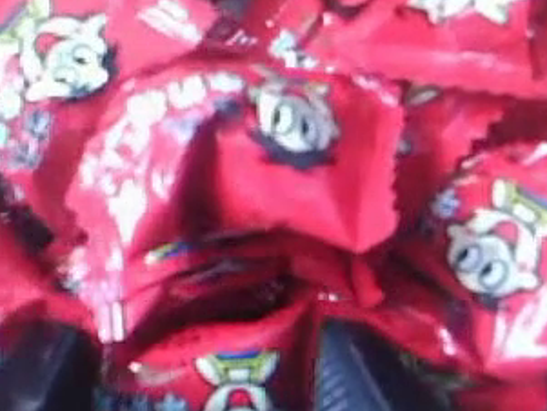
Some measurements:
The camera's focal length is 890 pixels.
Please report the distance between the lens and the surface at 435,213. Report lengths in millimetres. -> 116
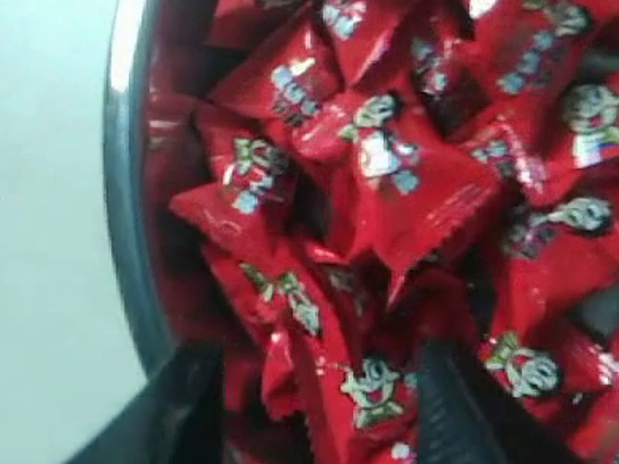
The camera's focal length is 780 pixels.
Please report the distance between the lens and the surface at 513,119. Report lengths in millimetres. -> 151
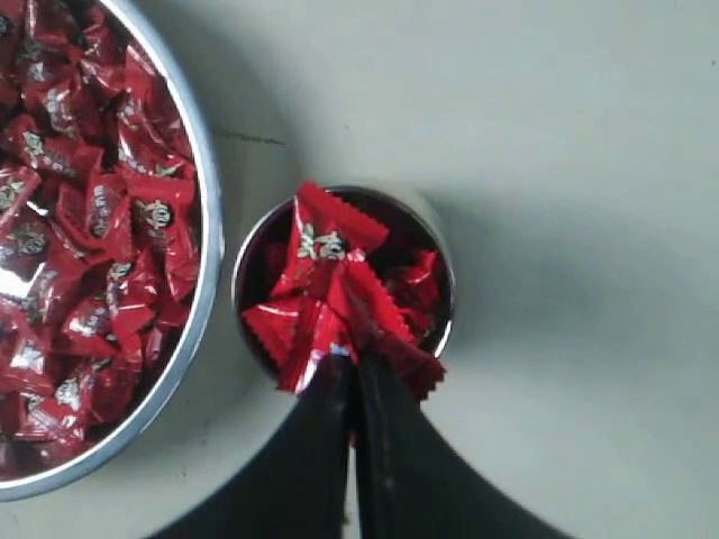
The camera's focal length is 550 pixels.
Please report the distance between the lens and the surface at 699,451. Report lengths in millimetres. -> 224
